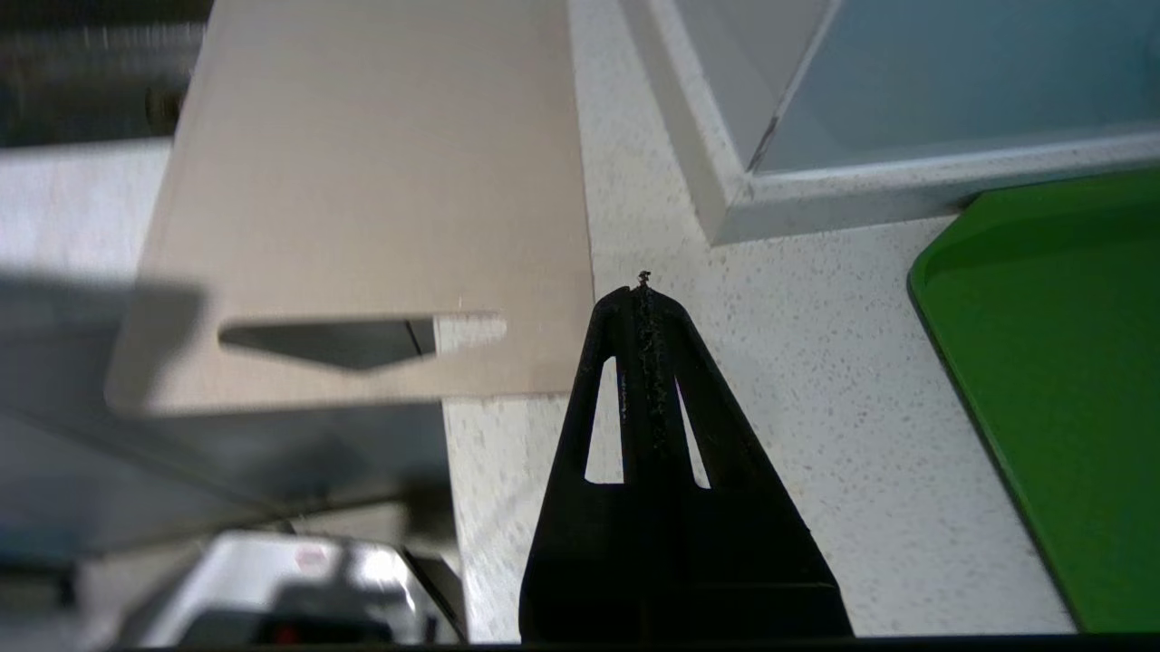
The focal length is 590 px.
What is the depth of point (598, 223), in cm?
35.7
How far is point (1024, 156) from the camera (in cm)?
35.2
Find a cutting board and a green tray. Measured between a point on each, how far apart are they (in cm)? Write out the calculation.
Cutting board: at (372, 196), depth ≈ 34.9 cm
Green tray: at (1037, 274), depth ≈ 36.6 cm
Offset in the image plane ≈ 41.5 cm
Depth offset = 36.6 − 34.9 = 1.7 cm
Total distance = √(offset in the image plane² + depth offset²) = √(41.5² + 1.7²) = 41.5 cm
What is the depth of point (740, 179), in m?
0.322
